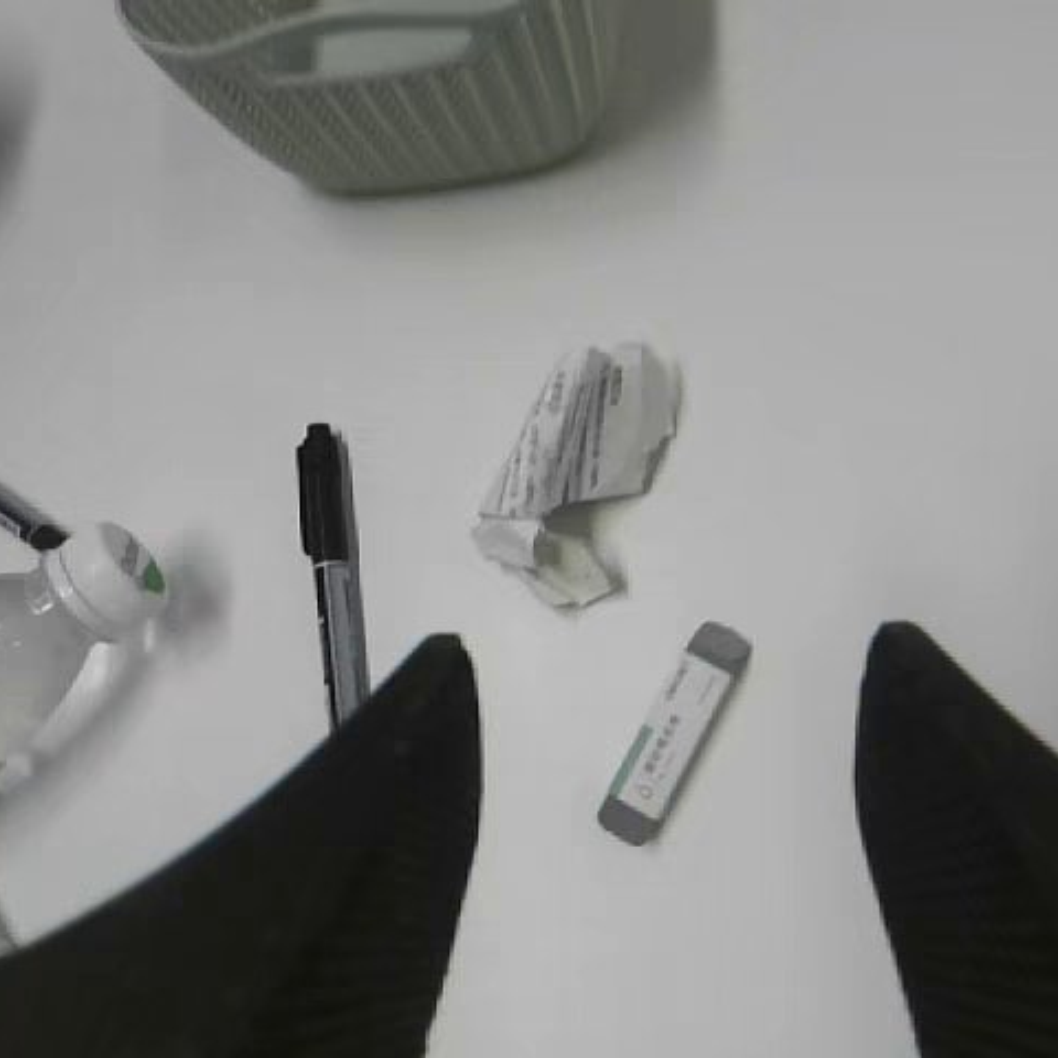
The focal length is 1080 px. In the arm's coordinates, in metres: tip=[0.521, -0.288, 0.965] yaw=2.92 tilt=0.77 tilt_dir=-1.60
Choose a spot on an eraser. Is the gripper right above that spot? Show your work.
Eraser: at (660, 759)
Going straight down, the gripper lands at: (779, 793)
Gap right in the image ≈ -0.031 m
Gap up in the image ≈ 0.008 m
Image right, in the arm's axes = (cos(yaw), sin(yaw)) = (cos(2.92), sin(2.92)) = (-0.976, 0.220)
Image up, in the arm's axes = (-sin(yaw), cos(yaw)) = (-0.220, -0.976)
Move = gap right × image right + gap up × image up = -0.031 × (-0.976, 0.220) + 0.008 × (-0.220, -0.976) = (0.028, -0.015) m
Goal = tip + move = (0.521, -0.288) + (0.028, -0.015) = (0.549, -0.303) m
Distance to move = √(0.028² + (-0.015)²) = 0.032 m
Lined up (within 0.02 m)? 0.032 ≥ 0.02, so no
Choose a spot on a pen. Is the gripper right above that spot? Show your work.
Pen: at (327, 512)
Going straight down, the gripper lands at: (779, 793)
Gap right in the image ≈ -0.136 m
Gap up in the image ≈ 0.085 m
Image right, in the arm's axes = (cos(yaw), sin(yaw)) = (cos(2.92), sin(2.92)) = (-0.976, 0.220)
Image up, in the arm's axes = (-sin(yaw), cos(yaw)) = (-0.220, -0.976)
Move = gap right × image right + gap up × image up = -0.136 × (-0.976, 0.220) + 0.085 × (-0.220, -0.976) = (0.114, -0.113) m
Goal = tip + move = (0.521, -0.288) + (0.114, -0.113) = (0.635, -0.401) m
Distance to move = √(0.114² + (-0.113)²) = 0.161 m
Lined up (within 0.02 m)? 0.161 ≥ 0.02, so no
